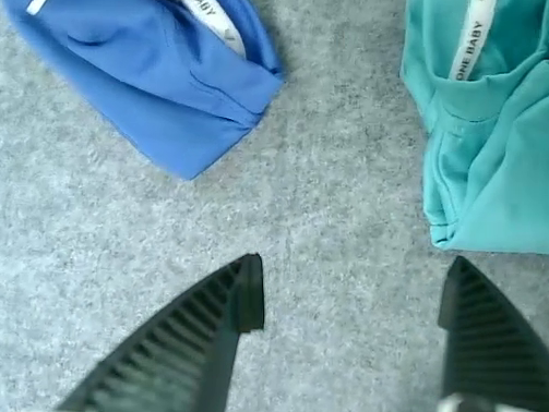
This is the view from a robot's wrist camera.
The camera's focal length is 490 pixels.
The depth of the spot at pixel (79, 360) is 9.7 in.
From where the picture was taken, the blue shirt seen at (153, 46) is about 7.2 in away.
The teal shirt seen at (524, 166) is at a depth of 7.3 in.
